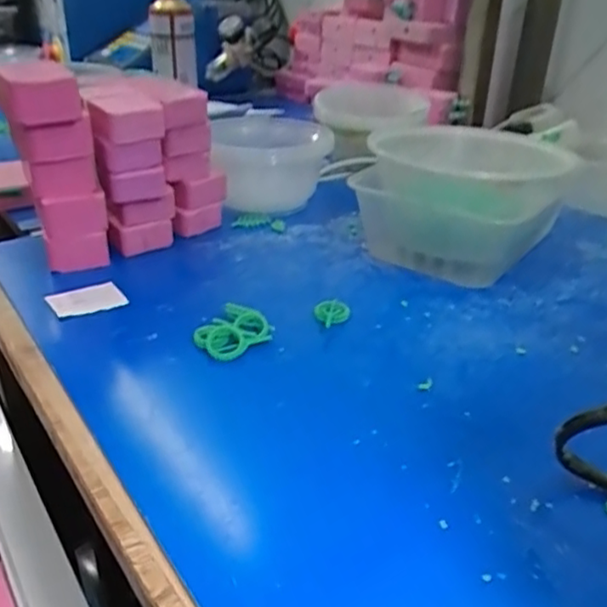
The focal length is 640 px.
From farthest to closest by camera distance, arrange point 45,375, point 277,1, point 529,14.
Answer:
point 277,1 > point 529,14 > point 45,375

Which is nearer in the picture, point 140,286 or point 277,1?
point 140,286

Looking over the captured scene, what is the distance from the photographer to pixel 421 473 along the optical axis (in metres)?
0.32

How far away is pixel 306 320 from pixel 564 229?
296 mm

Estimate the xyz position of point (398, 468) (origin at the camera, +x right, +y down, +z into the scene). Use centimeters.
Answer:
(4.7, 8.3, 32.0)

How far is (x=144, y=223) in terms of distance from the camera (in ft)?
1.73

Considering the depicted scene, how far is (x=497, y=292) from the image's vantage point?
498mm

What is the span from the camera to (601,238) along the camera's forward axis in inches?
22.87

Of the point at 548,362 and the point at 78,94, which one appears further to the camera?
the point at 78,94

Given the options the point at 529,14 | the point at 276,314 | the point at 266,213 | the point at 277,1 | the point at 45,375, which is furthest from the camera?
the point at 277,1

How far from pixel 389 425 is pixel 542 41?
25.61 inches

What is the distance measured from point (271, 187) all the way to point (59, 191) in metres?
0.20

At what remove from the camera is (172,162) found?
533 millimetres

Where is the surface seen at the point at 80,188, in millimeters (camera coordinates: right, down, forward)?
(-168, -87, 482)

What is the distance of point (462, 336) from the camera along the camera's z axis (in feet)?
1.43

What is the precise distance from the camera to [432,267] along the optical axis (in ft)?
1.68

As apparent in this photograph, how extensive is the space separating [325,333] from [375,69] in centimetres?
65.2

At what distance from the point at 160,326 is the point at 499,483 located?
0.24 metres

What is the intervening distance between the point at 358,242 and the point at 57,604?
0.36 m

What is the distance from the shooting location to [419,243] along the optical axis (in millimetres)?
508

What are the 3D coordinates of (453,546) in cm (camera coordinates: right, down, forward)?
(6.6, 10.6, 27.9)

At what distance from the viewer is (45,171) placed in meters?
0.46

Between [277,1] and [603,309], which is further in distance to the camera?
[277,1]
